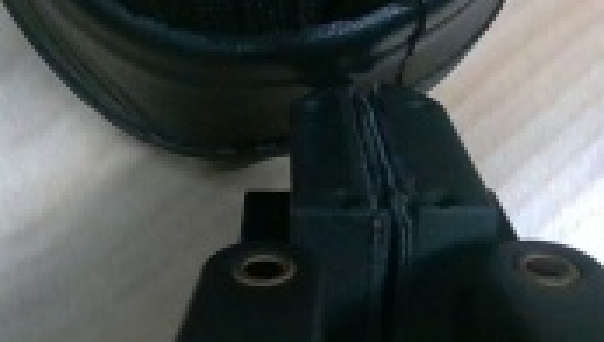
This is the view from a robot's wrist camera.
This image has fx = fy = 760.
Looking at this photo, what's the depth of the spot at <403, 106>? 0.10 meters
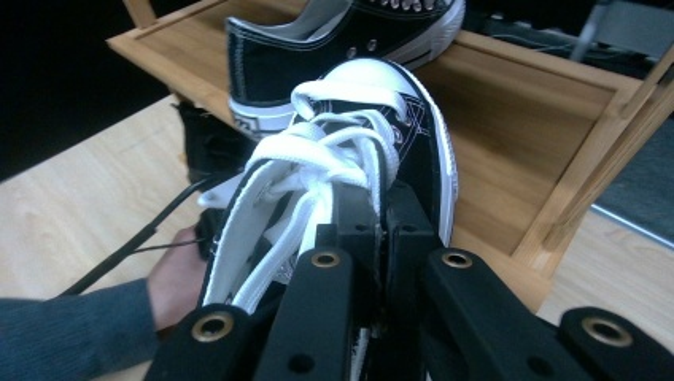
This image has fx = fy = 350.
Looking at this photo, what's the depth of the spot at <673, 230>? 1.03 meters
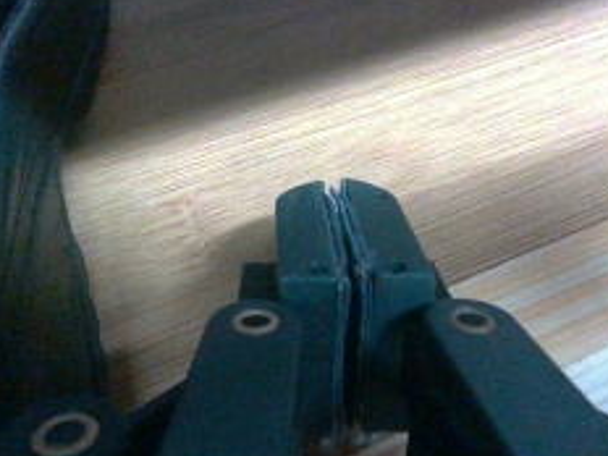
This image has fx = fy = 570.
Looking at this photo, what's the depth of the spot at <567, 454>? 0.05 meters
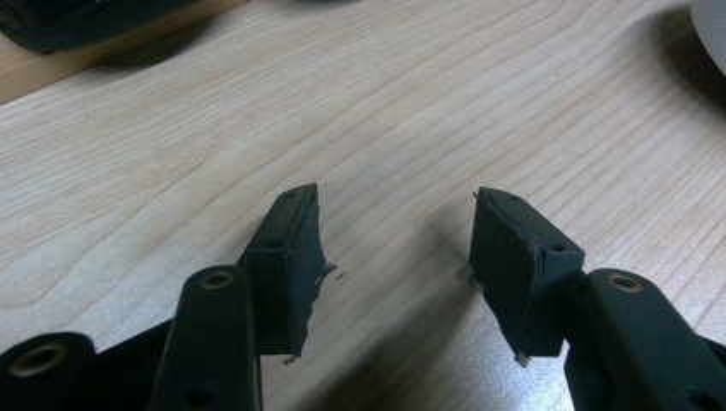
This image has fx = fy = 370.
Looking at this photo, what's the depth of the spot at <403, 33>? 0.15 meters
